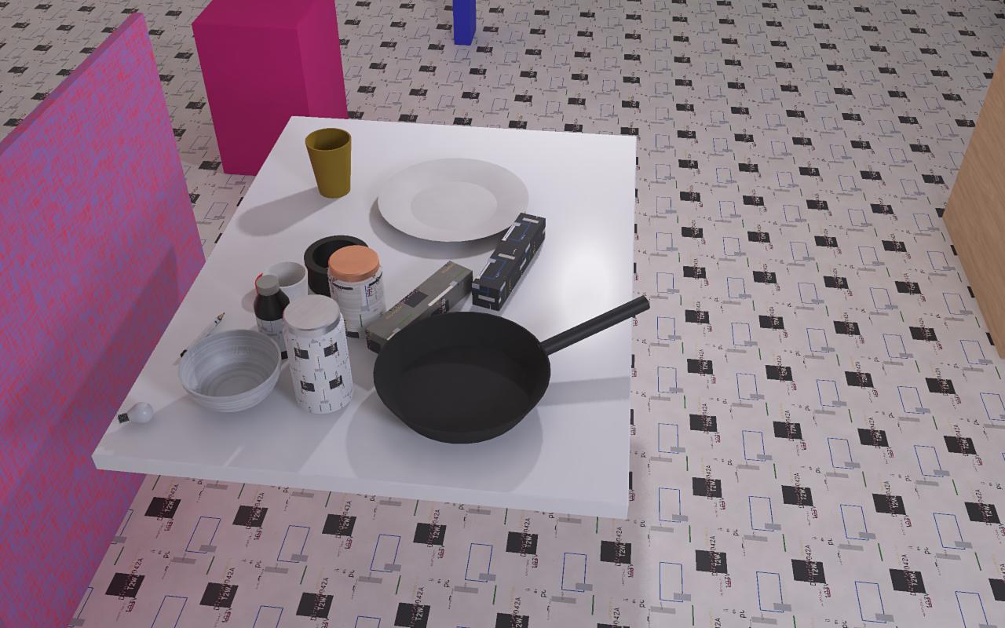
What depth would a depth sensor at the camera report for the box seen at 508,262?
1.47 m

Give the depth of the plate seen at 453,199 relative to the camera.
1.68 m

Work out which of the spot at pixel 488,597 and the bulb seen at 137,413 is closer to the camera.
the bulb seen at 137,413

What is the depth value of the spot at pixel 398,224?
1.59 m

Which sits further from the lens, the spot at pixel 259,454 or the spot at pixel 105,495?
the spot at pixel 105,495

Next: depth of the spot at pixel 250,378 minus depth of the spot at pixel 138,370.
-0.58 m

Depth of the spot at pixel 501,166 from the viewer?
1.73 m

